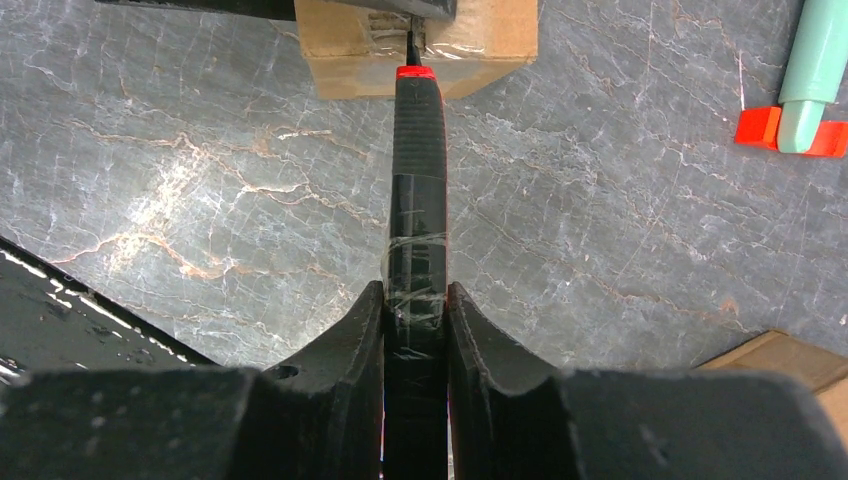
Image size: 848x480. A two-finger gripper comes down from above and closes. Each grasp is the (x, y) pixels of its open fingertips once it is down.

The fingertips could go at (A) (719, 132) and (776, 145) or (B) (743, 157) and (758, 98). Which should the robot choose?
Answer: B

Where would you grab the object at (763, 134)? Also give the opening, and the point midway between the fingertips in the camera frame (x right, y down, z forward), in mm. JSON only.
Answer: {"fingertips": [[738, 156], [761, 100]], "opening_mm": 43, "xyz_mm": [252, -86, 328]}

